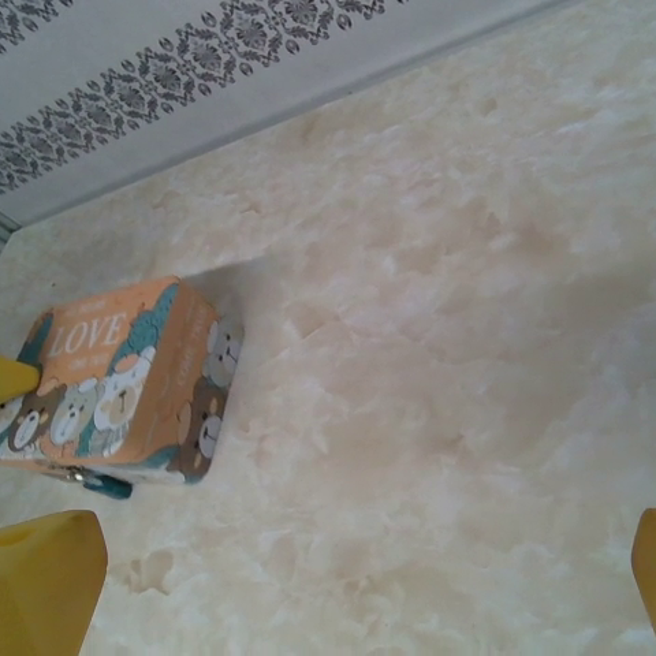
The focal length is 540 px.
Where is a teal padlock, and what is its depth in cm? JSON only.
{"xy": [108, 483], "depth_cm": 38.5}
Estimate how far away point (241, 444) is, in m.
0.364
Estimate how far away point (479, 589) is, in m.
0.247
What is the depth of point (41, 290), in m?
0.647
